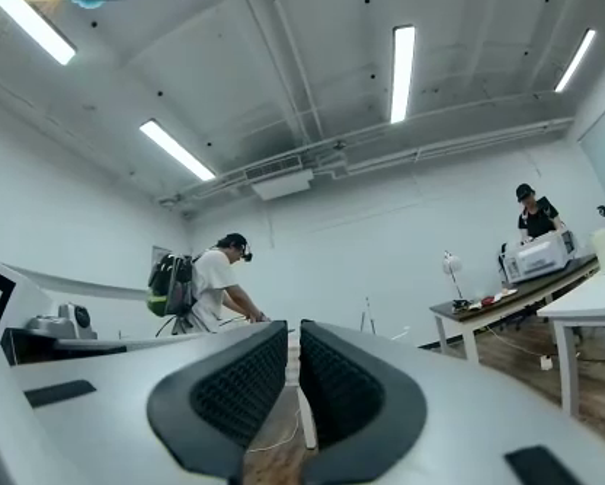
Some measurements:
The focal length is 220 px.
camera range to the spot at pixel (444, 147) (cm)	285
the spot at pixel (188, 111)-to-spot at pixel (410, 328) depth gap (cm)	67
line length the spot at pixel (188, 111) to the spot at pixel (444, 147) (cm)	373
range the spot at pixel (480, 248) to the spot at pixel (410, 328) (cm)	160
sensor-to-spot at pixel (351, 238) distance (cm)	337
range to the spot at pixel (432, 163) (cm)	328
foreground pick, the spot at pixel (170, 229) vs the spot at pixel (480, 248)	spot at pixel (480, 248)
